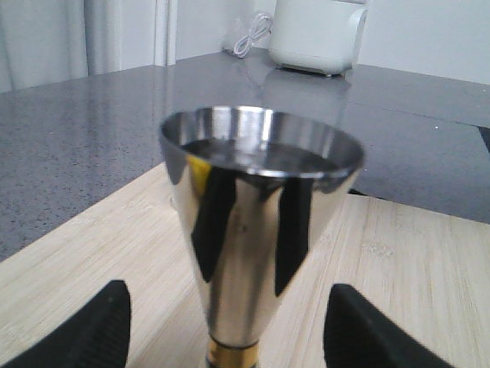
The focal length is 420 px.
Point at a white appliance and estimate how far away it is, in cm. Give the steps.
Pixel: (316, 34)
Opposite edges: (273, 25), (360, 39)
Apparent span = sqrt((360 - 273)^2 + (39 - 25)^2) = 88 px
Real span ≈ 20.1 cm
Distance from the camera = focal length * real span / apparent span = 420 * 20.1 / 88 = 95.9 cm
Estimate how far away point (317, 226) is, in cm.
8.8
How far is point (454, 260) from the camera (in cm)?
27.9
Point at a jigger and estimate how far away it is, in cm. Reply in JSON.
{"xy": [260, 177], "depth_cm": 7.6}
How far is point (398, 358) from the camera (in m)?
0.08
